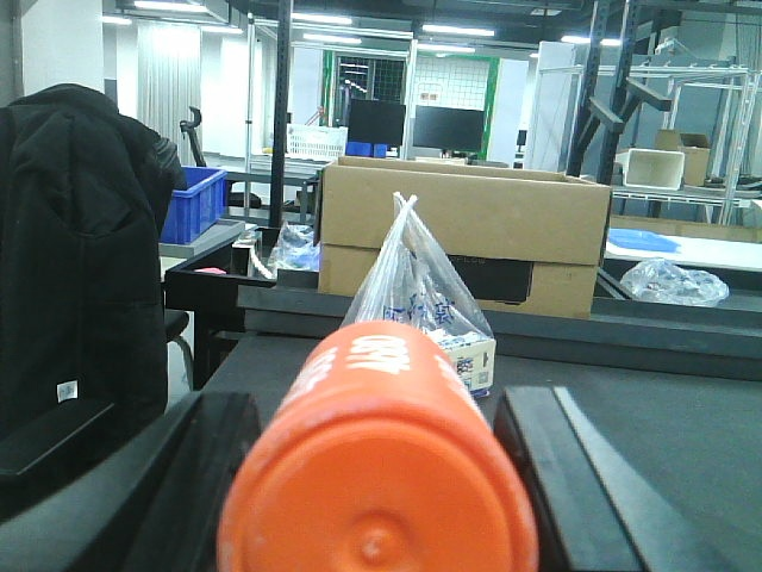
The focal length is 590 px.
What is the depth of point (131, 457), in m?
0.084
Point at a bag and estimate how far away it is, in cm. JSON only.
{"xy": [413, 286], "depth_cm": 76.2}
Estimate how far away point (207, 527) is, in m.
0.078
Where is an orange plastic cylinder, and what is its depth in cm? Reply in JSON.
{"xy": [376, 471], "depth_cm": 7.9}
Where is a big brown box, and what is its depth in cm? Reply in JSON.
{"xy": [522, 232], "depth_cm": 93.8}
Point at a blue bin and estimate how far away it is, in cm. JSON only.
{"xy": [197, 207], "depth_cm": 152.1}
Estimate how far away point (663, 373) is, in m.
0.947
